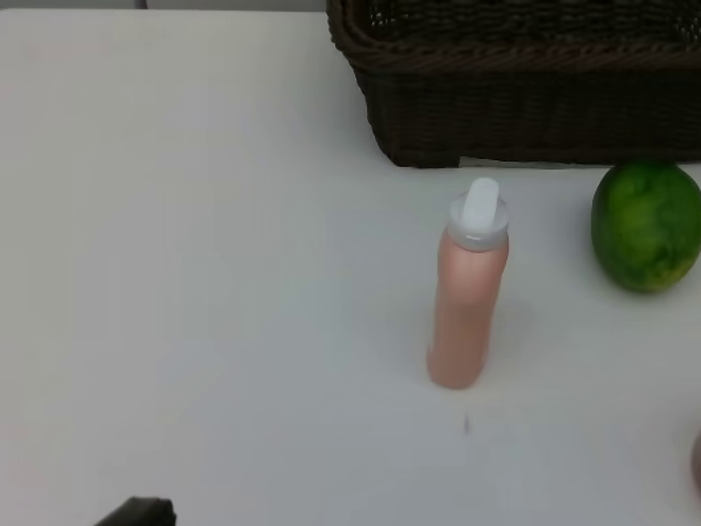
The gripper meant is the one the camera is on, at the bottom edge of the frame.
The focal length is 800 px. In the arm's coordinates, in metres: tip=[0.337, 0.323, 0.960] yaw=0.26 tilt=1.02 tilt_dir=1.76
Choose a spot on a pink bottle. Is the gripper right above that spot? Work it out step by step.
Pink bottle: at (467, 292)
Going straight down, the gripper lands: below the image
Error right in the image ≈ 0.041 m
Error up in the image ≈ 0.175 m
Image right, in the arm's axes = (cos(yaw), sin(yaw)) = (cos(0.26), sin(0.26)) = (0.966, 0.257)
Image up, in the arm's axes = (-sin(yaw), cos(yaw)) = (-0.257, 0.966)
Move = error right × image right + error up × image up = 0.041 × (0.966, 0.257) + 0.175 × (-0.257, 0.966) = (-0.005, 0.180) m
Goal = tip + move = (0.337, 0.323) + (-0.005, 0.180) = (0.332, 0.503) m
Length of the move = √((-0.005)² + 0.180²) = 0.180 m
Lined up (within 0.02 m)? 0.180 ≥ 0.02, so no
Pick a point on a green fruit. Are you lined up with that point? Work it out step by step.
Green fruit: at (648, 225)
Going straight down, the gripper lands: below the image
Error right in the image ≈ 0.149 m
Error up in the image ≈ 0.249 m
Image right, in the arm's axes = (cos(yaw), sin(yaw)) = (cos(0.26), sin(0.26)) = (0.966, 0.257)
Image up, in the arm's axes = (-sin(yaw), cos(yaw)) = (-0.257, 0.966)
Move = error right × image right + error up × image up = 0.149 × (0.966, 0.257) + 0.249 × (-0.257, 0.966) = (0.080, 0.279) m
Goal = tip + move = (0.337, 0.323) + (0.080, 0.279) = (0.417, 0.602) m
Length of the move = √(0.080² + 0.279²) = 0.290 m
Lined up (within 0.02 m)? 0.290 ≥ 0.02, so no
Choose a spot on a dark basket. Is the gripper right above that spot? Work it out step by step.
Dark basket: at (570, 80)
Going straight down, the gripper lands: below the image
Error right in the image ≈ 0.110 m
Error up in the image ≈ 0.338 m
Image right, in the arm's axes = (cos(yaw), sin(yaw)) = (cos(0.26), sin(0.26)) = (0.966, 0.257)
Image up, in the arm's axes = (-sin(yaw), cos(yaw)) = (-0.257, 0.966)
Move = error right × image right + error up × image up = 0.110 × (0.966, 0.257) + 0.338 × (-0.257, 0.966) = (0.019, 0.355) m
Goal = tip + move = (0.337, 0.323) + (0.019, 0.355) = (0.356, 0.678) m
Length of the move = √(0.019² + 0.355²) = 0.356 m
Lined up (within 0.02 m)? 0.356 ≥ 0.02, so no
